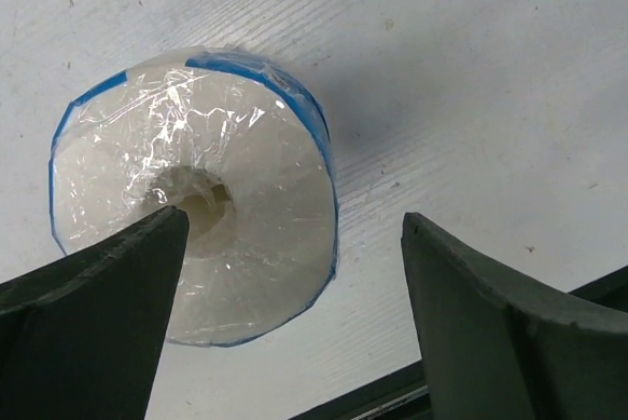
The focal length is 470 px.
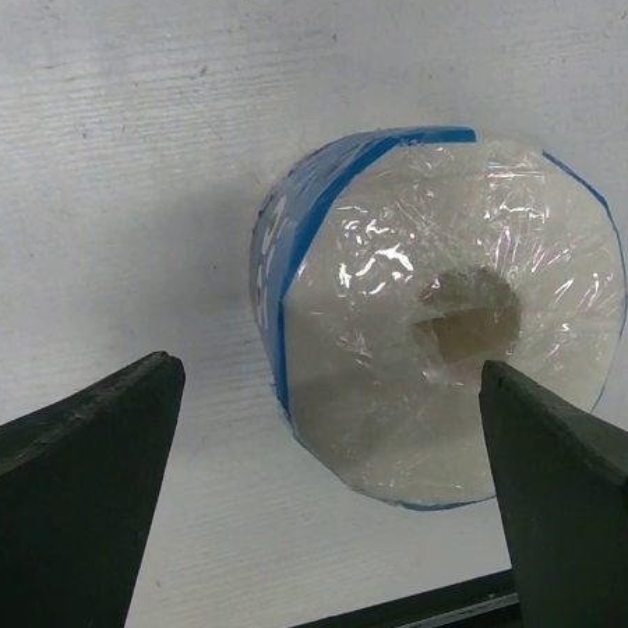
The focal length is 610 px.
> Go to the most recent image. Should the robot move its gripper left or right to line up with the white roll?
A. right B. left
A
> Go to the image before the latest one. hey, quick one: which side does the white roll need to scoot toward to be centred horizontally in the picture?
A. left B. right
B
